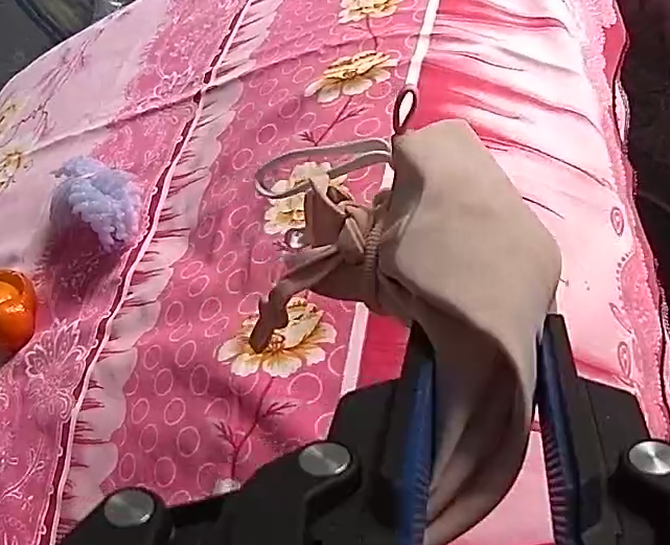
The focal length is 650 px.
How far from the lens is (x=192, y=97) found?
48.1cm

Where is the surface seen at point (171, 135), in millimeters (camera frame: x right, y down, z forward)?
(-126, -98, 470)

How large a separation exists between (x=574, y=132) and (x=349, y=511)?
313 mm

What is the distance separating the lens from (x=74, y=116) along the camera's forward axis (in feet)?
1.984

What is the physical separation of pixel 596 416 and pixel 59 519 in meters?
0.321

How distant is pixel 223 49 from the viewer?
19.77 inches

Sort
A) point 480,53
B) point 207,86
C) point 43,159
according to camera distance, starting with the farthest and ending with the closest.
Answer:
point 43,159, point 207,86, point 480,53

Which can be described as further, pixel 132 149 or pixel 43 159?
pixel 43 159

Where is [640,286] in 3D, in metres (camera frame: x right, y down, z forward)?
(0.165, 0.011, 0.324)

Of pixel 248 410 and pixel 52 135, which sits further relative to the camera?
pixel 52 135

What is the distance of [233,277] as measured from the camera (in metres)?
0.334

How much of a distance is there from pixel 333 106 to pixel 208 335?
15.0cm

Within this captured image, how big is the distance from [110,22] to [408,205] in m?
0.708

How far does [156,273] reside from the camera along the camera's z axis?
15.10 inches

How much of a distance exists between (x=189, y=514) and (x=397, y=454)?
0.031 m

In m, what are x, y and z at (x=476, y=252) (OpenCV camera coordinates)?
(0.027, -0.004, 0.120)

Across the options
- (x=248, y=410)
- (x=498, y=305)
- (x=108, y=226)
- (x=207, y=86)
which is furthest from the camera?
(x=207, y=86)

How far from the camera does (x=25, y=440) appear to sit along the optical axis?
36.6cm

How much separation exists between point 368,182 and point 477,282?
8.24 inches

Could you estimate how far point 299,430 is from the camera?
254 mm

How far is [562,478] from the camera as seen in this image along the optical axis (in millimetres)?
80

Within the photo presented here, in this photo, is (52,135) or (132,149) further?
(52,135)

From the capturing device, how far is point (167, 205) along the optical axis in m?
0.423
